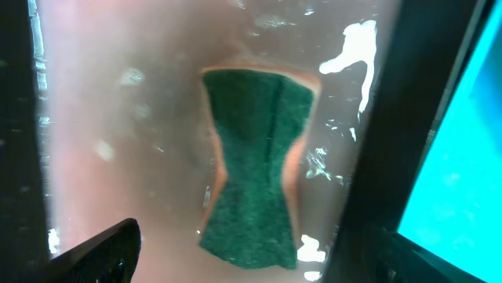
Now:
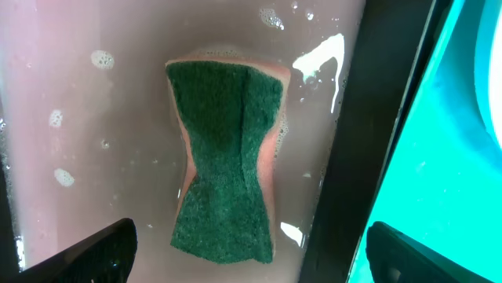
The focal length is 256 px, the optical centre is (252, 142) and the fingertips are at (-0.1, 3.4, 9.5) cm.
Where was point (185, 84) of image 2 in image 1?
[220, 91]
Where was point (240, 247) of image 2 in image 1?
[265, 252]
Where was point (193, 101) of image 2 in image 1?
[227, 108]
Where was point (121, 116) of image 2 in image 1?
[156, 121]
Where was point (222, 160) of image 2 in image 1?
[251, 166]
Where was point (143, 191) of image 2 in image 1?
[174, 193]
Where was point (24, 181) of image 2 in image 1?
[62, 180]
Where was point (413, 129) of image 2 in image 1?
[446, 140]
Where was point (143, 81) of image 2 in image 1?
[177, 88]
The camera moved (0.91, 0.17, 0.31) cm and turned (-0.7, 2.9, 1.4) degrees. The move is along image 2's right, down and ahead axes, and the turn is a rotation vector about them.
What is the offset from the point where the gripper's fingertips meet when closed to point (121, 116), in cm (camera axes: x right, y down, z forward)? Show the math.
Same point in image 1: (156, 121)
Lens distortion: small
With the camera's turn undone = (156, 121) rotated by (0.7, -2.9, -1.4) degrees = (140, 120)
Disparity in x = 140 - 121 = 19 px
Pixels from centre = 140 - 252 = -112 px
Depth = (focal length × move right - pixels from centre × move ahead) / disparity = (256 × 0.91 - (-112) × 0.31) / 19 = (232.96 - (-34.72)) / 19 = 267.68 / 19 = 14.1 cm
Right of the camera = (x - centre x) × depth / focal length = (121 - 252) × 14.1 / 256 = -7.2 cm
Down from the camera = (y - centre y) × depth / focal length = (116 - 142) × 14.1 / 256 = -1.4 cm
Offset = (right, down, depth) - fingertips = (-7.2, -1.4, 14.1) - (-0.1, 3.4, 9.5) = (-7.1, -4.8, 4.6) cm
Between the fingers? no
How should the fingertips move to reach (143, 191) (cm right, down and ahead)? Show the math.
Same point in image 1: (174, 193)
Lens distortion: small
With the camera's turn undone = (174, 193) rotated by (0.7, -2.9, -1.4) degrees = (161, 193)
Disparity in x = 161 - 143 = 18 px
Pixels from centre = 161 - 252 = -91 px
Depth = (focal length × move right - pixels from centre × move ahead) / disparity = (256 × 0.91 - (-91) × 0.31) / 18 = (232.96 - (-28.21)) / 18 = 261.17 / 18 = 14.5 cm
Right of the camera = (x - centre x) × depth / focal length = (143 - 252) × 14.5 / 256 = -6.2 cm
Down from the camera = (y - centre y) × depth / focal length = (191 - 142) × 14.5 / 256 = 2.8 cm
Offset = (right, down, depth) - fingertips = (-6.2, 2.8, 14.5) - (-0.1, 3.4, 9.5) = (-6.1, -0.6, 5.0) cm
Between the fingers? no
